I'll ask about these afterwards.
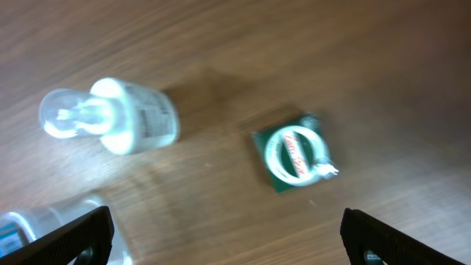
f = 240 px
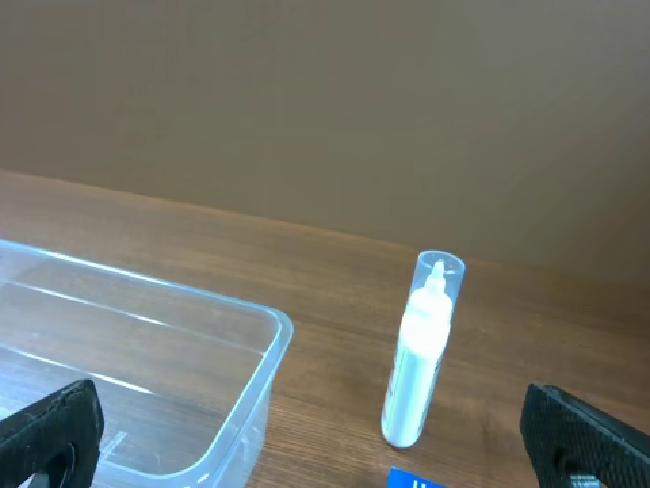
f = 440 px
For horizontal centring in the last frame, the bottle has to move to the left.
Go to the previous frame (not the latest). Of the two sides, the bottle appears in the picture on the left.
